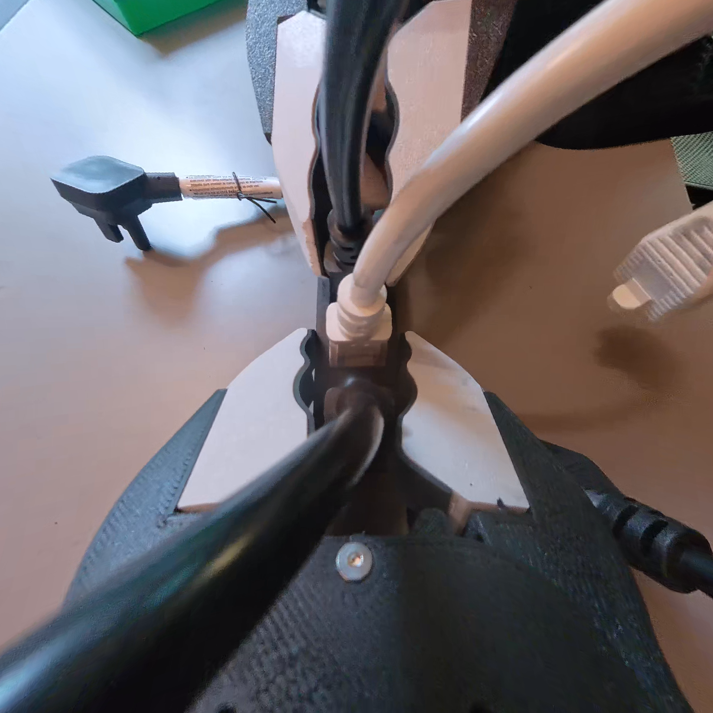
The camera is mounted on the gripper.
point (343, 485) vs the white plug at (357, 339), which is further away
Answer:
The white plug at (357, 339).
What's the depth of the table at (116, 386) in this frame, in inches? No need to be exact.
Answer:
6 in.
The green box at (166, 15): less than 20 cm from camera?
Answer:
No.
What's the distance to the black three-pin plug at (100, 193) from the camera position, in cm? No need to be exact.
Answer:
14 cm.
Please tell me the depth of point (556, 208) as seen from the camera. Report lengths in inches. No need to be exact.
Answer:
8 in.
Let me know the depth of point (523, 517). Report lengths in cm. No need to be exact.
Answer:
6 cm.
